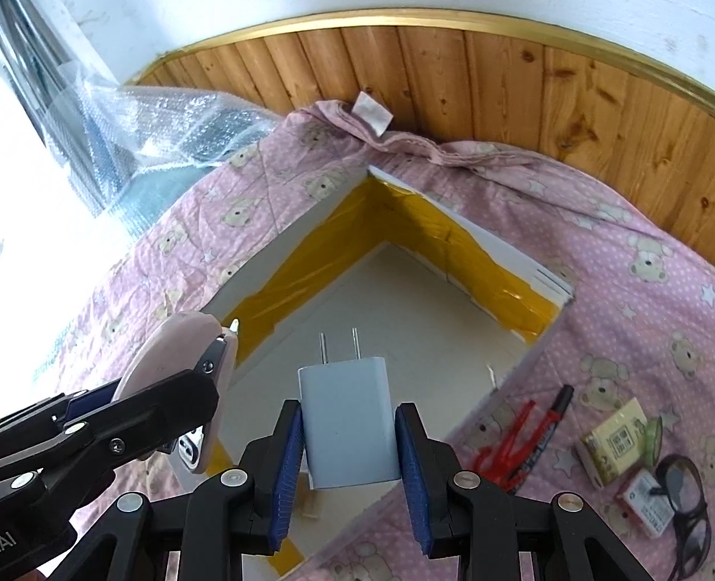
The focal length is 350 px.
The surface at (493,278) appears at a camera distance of 298 millimetres.
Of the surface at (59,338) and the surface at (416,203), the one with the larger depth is the surface at (59,338).
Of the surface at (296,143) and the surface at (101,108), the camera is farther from the surface at (101,108).
